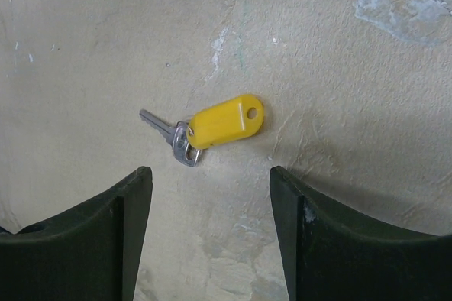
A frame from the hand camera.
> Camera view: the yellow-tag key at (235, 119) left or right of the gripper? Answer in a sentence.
The side of the gripper that the yellow-tag key at (235, 119) is on is the right.
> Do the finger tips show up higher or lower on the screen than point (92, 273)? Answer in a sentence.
The finger tips are higher in the frame.
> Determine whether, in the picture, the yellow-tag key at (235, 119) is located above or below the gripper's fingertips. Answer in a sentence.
In the picture, the yellow-tag key at (235, 119) is above the gripper's fingertips.
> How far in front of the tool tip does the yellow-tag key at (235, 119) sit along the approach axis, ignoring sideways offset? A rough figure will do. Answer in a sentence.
For the fingertips to be even with the yellow-tag key at (235, 119), the arm must advance 2 centimetres.
